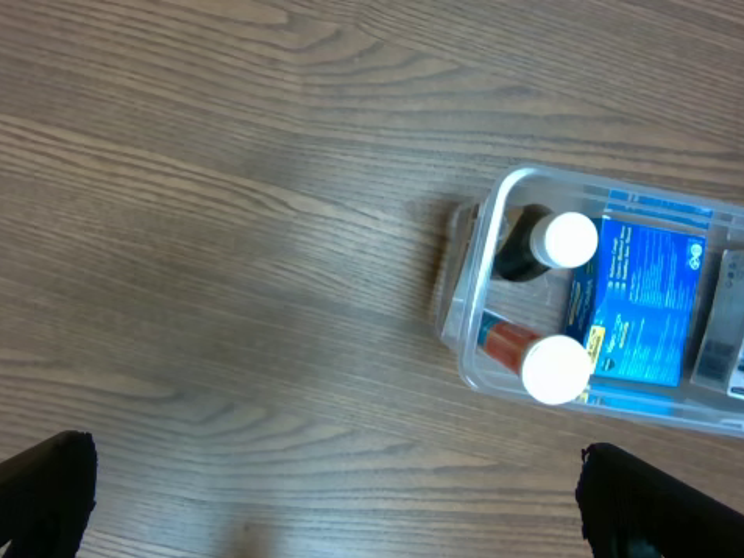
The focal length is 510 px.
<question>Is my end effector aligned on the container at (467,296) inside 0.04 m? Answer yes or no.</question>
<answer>no</answer>
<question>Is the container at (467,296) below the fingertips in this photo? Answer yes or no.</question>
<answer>no</answer>
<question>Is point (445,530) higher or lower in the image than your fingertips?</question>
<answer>lower</answer>
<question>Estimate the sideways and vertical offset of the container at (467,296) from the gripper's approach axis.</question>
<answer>7.4 cm right, 6.1 cm down</answer>
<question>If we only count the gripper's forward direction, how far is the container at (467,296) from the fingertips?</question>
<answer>roughly 18.3 cm</answer>
